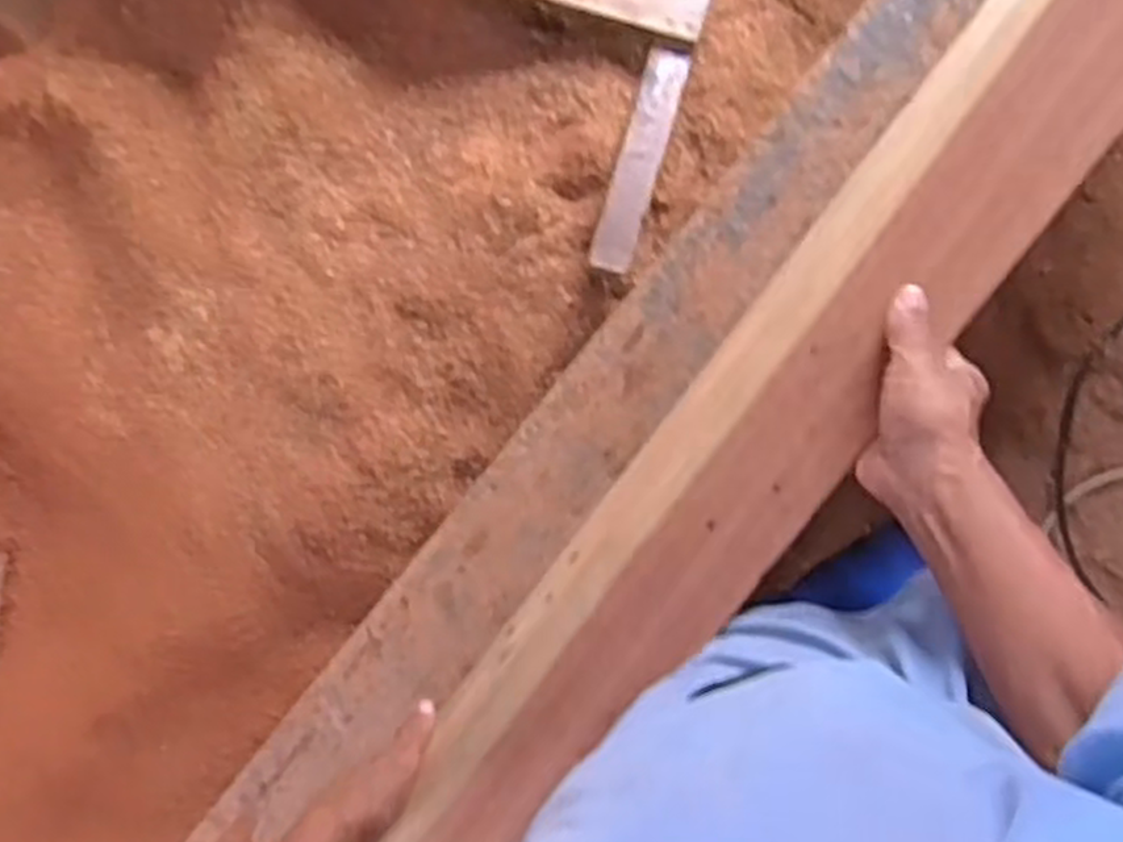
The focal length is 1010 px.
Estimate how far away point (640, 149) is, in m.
0.789
